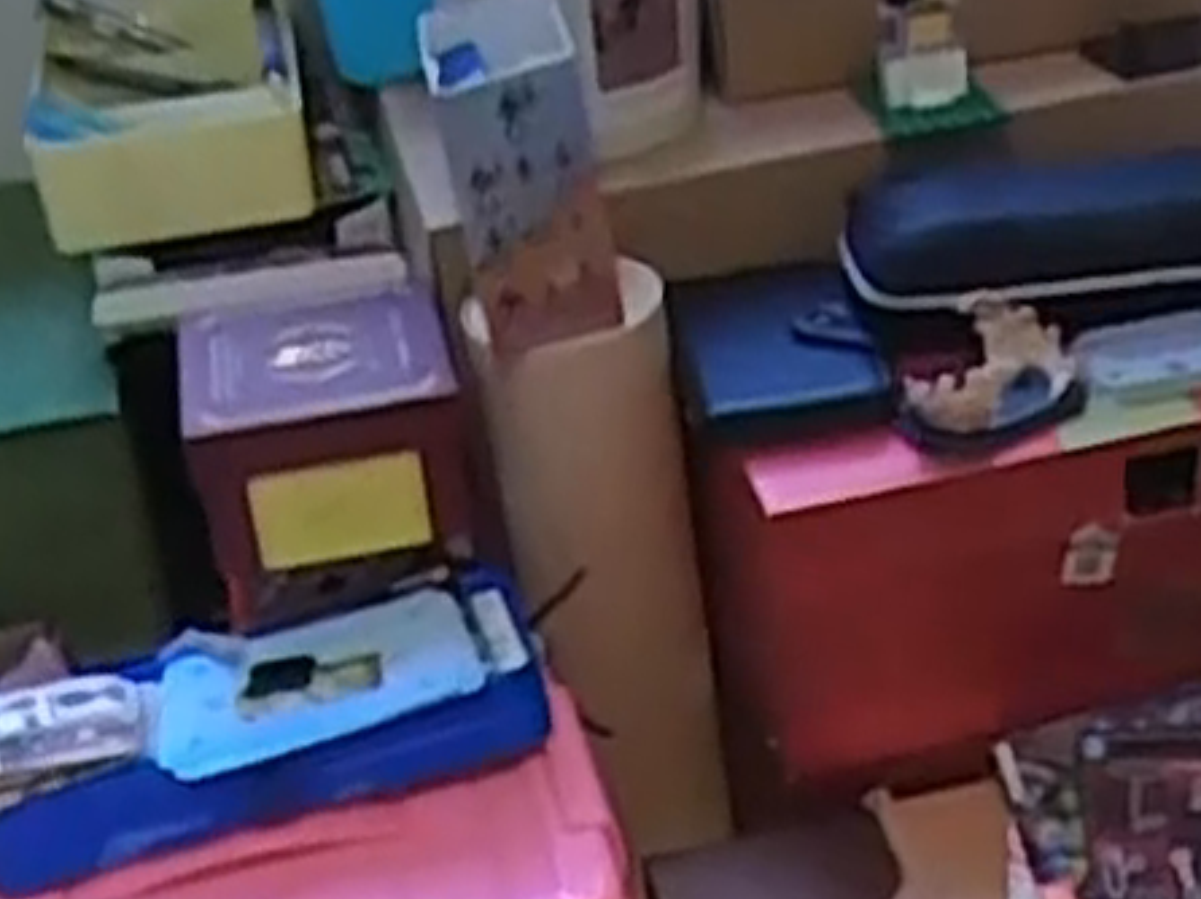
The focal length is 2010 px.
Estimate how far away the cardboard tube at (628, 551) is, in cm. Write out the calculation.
Edges: (569, 336), (676, 850)
True span ≈ 21.3 cm
Apparent span = √((676 − 569)² + (850 − 336)²) = 525 px
Distance = focal length × true span ÷ apparent span = 2010 × 21.3 ÷ 525 = 81.5 cm
